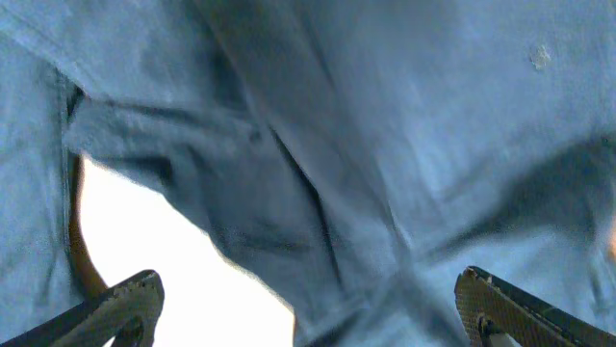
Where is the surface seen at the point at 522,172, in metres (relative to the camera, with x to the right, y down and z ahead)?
(0.199, -0.002, 0.291)

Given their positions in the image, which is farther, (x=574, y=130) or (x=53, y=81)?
(x=574, y=130)

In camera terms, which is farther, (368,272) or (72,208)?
(368,272)

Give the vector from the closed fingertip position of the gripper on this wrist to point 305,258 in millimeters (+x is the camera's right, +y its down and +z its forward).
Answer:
(-3, 38, 171)

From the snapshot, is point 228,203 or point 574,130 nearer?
point 228,203

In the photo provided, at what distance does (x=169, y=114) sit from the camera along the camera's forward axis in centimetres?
21.3

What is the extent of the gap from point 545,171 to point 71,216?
15.76 inches

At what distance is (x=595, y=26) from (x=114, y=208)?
16.33 inches

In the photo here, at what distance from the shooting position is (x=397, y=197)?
26.9 centimetres

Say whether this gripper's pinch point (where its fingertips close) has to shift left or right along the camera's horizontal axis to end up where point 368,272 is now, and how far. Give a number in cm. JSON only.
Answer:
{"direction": "right", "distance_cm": 5.3}

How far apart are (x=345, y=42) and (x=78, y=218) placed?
8.88 inches

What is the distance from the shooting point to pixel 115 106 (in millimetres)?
205

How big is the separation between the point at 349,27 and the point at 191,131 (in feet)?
0.444

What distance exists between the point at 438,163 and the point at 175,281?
0.237 m

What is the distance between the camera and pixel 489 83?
0.259 meters

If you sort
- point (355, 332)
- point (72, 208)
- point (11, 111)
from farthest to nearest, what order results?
1. point (355, 332)
2. point (72, 208)
3. point (11, 111)

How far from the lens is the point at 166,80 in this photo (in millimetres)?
207

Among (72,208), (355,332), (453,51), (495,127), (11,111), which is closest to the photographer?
(11,111)

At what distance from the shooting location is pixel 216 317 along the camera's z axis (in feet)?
0.860

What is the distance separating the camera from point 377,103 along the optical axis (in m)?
0.244

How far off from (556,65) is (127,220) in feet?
1.218

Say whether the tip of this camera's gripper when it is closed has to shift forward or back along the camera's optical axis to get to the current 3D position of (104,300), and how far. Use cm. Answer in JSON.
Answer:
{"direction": "back", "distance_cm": 2.4}

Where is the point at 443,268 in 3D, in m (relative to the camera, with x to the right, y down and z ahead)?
(0.128, 0.091, 0.301)

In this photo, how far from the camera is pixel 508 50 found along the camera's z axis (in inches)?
10.04

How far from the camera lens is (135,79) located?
20.3 centimetres

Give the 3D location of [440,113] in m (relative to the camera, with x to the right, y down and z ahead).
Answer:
(0.107, -0.050, 0.257)

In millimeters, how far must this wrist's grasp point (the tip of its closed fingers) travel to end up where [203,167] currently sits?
158
